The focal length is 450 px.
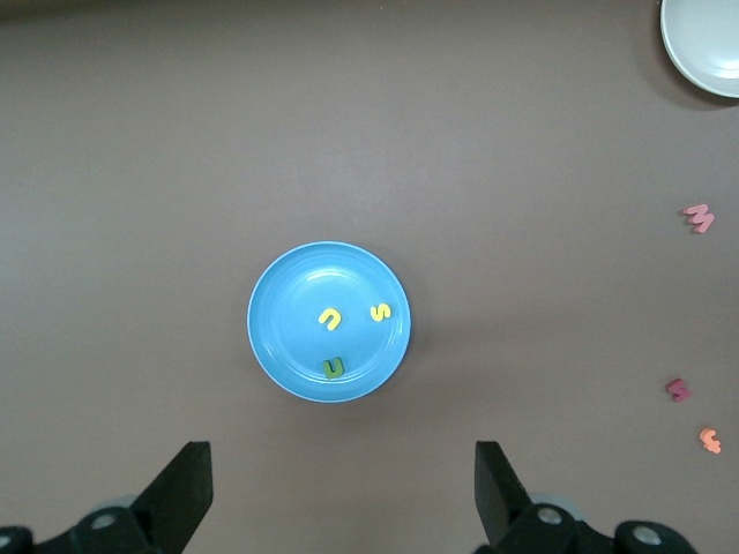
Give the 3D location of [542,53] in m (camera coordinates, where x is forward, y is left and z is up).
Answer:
(0.534, -0.204, 0.275)

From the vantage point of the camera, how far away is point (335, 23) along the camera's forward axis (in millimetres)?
535

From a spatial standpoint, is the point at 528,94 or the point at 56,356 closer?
the point at 528,94

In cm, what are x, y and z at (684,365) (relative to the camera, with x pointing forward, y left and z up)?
(56.2, -39.5, -10.6)

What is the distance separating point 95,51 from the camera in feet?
1.780

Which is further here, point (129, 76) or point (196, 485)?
point (129, 76)

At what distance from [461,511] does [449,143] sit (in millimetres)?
471

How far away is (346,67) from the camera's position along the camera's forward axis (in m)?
0.539

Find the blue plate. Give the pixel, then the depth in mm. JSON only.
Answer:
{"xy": [289, 335], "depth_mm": 558}

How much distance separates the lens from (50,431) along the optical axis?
58.1cm

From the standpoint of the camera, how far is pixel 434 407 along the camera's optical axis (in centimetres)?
57.1

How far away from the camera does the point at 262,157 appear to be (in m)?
0.549

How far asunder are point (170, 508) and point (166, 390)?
508 mm

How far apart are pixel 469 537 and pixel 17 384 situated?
2.041 ft

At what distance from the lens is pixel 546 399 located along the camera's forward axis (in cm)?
56.8

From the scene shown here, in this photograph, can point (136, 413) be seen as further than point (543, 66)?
Yes

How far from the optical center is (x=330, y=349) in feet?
1.835

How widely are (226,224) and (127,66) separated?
22.7cm
